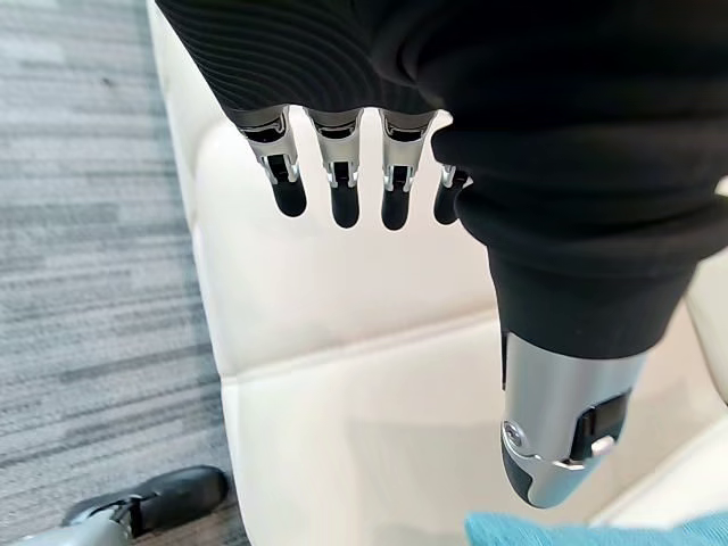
- the surface at column 90, row 325 vs the surface at column 311, row 29, which is further away
Options: the surface at column 311, row 29 | the surface at column 90, row 325
- the surface at column 90, row 325
- Between the surface at column 348, row 57 and the surface at column 138, row 516, what's the distance?
Options: 89.7 cm | 56.4 cm
- 56.4 cm
- Please tell me the depth of the surface at column 43, row 322 as seen from the camera.
Options: 46.9 cm | 102.6 cm
- 46.9 cm
- what depth is the surface at column 138, row 516 at
Options: 67.9 cm | 163.8 cm | 105.4 cm | 43.7 cm
- 43.7 cm
